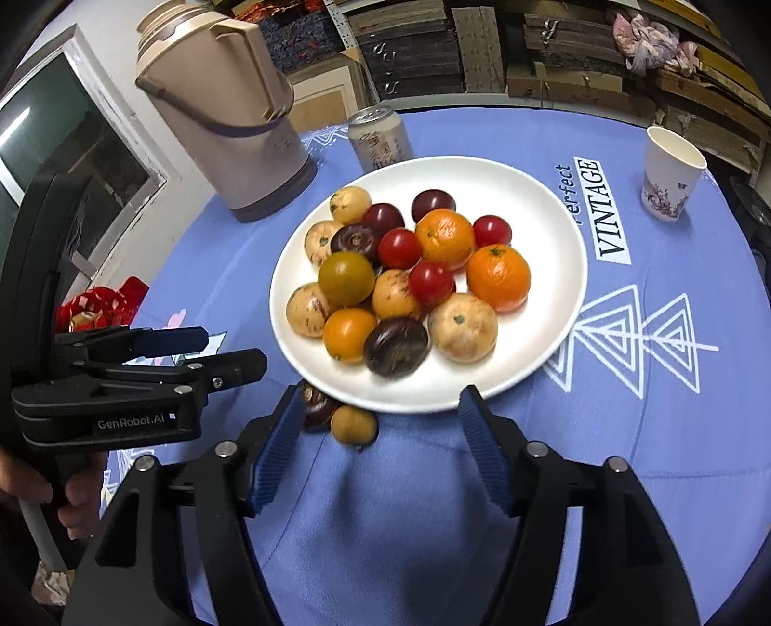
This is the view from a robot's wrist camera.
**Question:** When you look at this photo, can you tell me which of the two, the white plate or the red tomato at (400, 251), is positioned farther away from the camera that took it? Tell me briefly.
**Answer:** The white plate sits farther back.

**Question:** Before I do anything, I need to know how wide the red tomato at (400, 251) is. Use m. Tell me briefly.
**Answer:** About 0.030 meters, judging by the image.

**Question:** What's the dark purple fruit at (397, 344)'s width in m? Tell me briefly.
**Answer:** I'd estimate 0.041 meters.

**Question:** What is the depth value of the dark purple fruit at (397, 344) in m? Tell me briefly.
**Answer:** Roughly 0.174 meters from the viewpoint.

